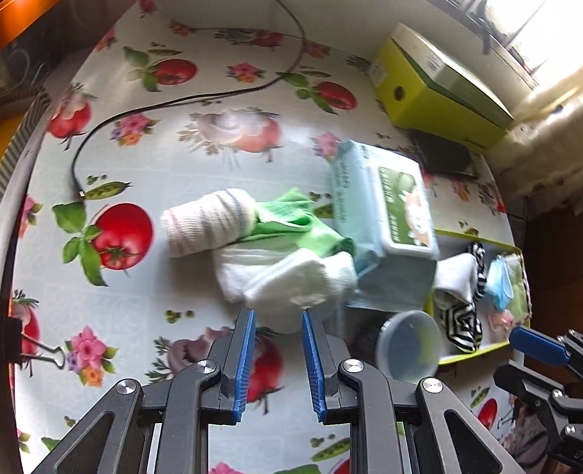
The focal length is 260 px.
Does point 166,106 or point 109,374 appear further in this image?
point 166,106

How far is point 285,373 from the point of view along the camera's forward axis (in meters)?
0.21

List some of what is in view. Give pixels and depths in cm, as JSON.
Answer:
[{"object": "rolled striped white sock", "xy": [207, 223], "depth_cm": 20.1}, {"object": "green cloth", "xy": [296, 223], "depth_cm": 24.1}]

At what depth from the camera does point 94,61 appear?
8.34 inches

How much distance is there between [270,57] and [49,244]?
1.349 ft

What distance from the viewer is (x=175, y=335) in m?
0.20

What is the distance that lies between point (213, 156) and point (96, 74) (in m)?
0.22

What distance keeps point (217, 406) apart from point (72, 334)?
21.3 centimetres

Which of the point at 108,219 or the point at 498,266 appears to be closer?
the point at 108,219

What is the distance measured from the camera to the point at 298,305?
19.6cm

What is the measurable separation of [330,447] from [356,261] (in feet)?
0.62

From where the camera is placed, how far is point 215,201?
0.21 meters

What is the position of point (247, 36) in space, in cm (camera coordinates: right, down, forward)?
(-7.2, -36.0, 36.7)

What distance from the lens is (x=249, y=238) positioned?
222 mm

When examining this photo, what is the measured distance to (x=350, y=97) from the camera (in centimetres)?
37.4

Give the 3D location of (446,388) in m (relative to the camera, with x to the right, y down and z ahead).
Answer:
(0.050, 0.046, 0.062)

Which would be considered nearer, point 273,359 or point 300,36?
point 273,359

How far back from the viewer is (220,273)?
21.4cm
